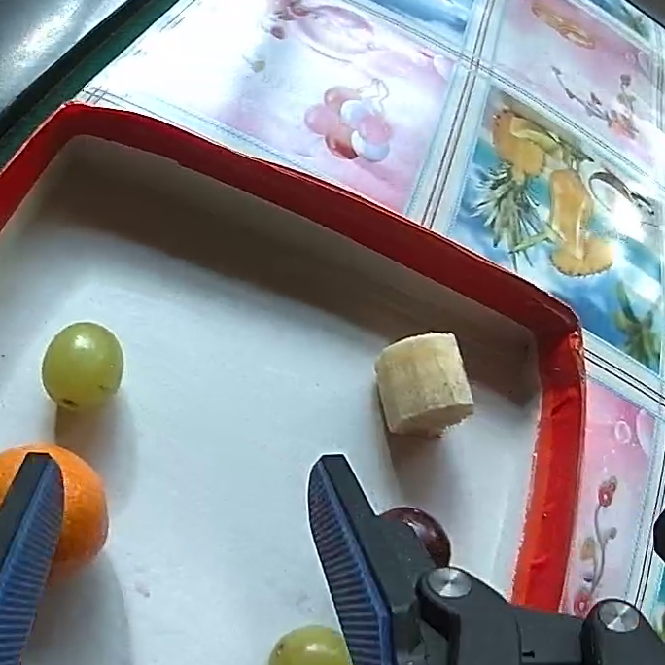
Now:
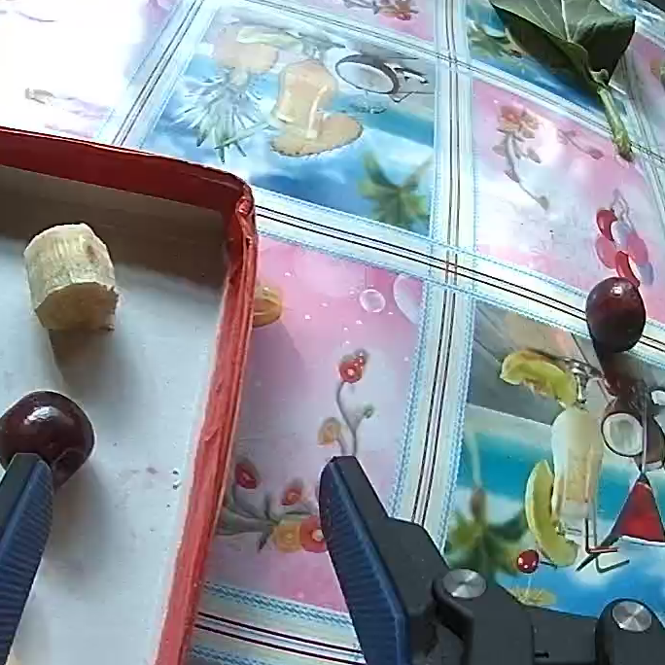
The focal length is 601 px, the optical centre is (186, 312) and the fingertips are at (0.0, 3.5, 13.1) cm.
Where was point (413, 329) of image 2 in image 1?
[646, 461]
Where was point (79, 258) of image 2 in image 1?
[458, 376]
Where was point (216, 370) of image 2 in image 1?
[538, 497]
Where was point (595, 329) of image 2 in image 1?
out of view
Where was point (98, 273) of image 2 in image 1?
[469, 393]
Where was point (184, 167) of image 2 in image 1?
[527, 288]
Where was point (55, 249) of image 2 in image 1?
[435, 361]
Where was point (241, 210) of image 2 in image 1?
[573, 345]
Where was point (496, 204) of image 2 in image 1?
out of view
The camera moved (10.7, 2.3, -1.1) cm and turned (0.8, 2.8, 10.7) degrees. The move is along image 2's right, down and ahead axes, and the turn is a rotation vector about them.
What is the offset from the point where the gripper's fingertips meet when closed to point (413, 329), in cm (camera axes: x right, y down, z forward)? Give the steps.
Match in image 1: (646, 461)
Lens distortion: too large to triangulate
Depth ≈ 20.9 cm
Right of the camera ≈ 8.3 cm
Down from the camera ≈ 0.6 cm
Offset = (right, down, depth) - fingertips = (8.3, 0.6, 20.9) - (0.0, 3.5, 13.1) = (8.3, -2.9, 7.8) cm
Would closing now pinch that exact spot? no
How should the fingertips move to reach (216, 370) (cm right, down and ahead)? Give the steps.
Match in image 1: (538, 497)
Lens distortion: too large to triangulate
Depth ≈ 18.8 cm
Right of the camera = (x - centre x) * depth / focal length = (216 - 186) * 18.8 / 601 = 0.9 cm
Down from the camera = (y - centre y) * depth / focal length = (370 - 312) * 18.8 / 601 = 1.8 cm
Offset = (right, down, depth) - fingertips = (0.9, 1.8, 18.8) - (0.0, 3.5, 13.1) = (0.9, -1.7, 5.7) cm
Would closing now pinch that exact spot? no
